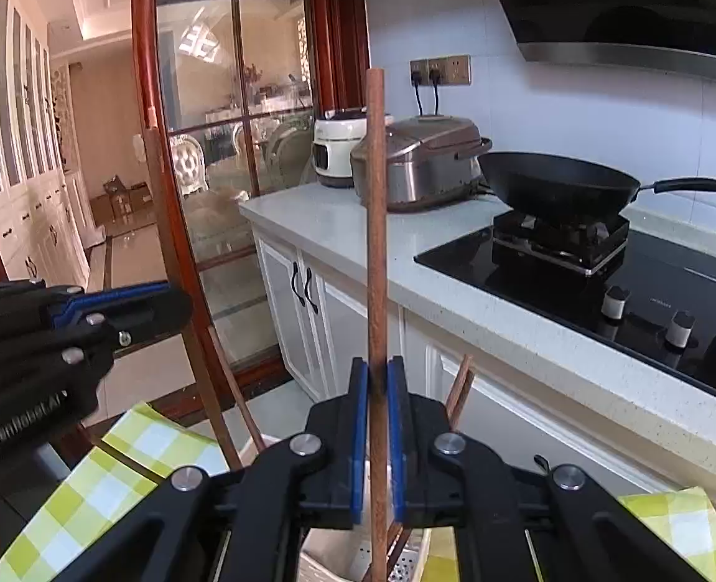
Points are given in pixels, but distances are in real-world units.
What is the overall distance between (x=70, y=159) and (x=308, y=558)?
5.229 m

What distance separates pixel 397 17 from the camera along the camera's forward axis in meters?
1.084

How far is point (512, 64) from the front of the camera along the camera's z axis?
83.7 cm

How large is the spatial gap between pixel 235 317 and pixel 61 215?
2051 millimetres

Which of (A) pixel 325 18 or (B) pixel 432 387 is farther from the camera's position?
(A) pixel 325 18

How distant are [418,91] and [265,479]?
51.55 inches

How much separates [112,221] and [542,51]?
5530mm

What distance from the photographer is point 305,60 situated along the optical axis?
1298 millimetres

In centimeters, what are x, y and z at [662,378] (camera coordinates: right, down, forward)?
(34.0, 10.3, 32.3)

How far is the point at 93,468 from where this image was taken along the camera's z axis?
0.400 m

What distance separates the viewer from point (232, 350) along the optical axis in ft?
5.150

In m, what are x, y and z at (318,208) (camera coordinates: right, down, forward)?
(-0.108, -0.225, 1.029)

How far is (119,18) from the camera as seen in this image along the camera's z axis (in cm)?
292.1

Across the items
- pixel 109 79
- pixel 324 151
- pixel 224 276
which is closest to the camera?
pixel 324 151

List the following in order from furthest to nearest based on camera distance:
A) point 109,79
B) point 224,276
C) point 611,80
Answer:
point 109,79, point 224,276, point 611,80

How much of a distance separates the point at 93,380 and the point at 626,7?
2.815 feet

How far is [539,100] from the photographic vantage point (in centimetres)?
82.2

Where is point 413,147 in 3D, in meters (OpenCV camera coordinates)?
(0.124, -0.323, 0.814)

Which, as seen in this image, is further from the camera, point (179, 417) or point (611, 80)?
point (179, 417)

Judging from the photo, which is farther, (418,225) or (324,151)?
(324,151)

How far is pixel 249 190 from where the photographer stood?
1.374 m

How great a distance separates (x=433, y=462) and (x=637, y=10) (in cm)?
81.0

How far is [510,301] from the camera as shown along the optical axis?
0.510 m
